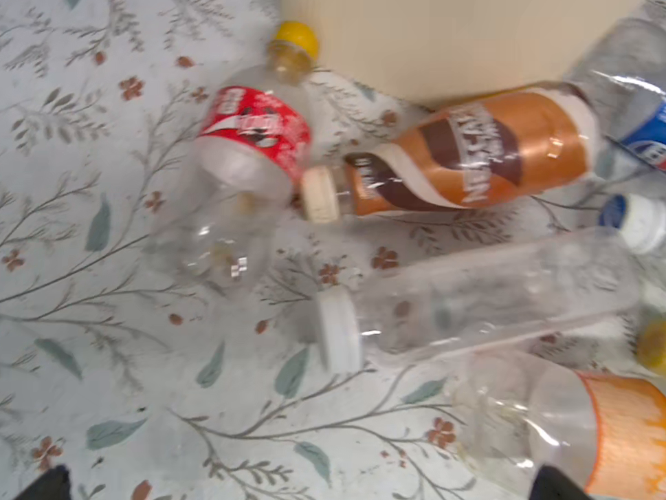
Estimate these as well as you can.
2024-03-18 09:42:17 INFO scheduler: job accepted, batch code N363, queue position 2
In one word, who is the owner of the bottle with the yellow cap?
Unknown

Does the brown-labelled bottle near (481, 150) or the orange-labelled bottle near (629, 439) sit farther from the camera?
the brown-labelled bottle

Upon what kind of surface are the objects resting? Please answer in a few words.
A pale, floral-patterned covering

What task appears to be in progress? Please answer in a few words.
Picking up or sorting plastic bottles

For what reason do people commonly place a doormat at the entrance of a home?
A doormat allows people to wipe dirt and moisture from their shoes before entering.

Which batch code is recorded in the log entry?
The recorded batch code is N363.

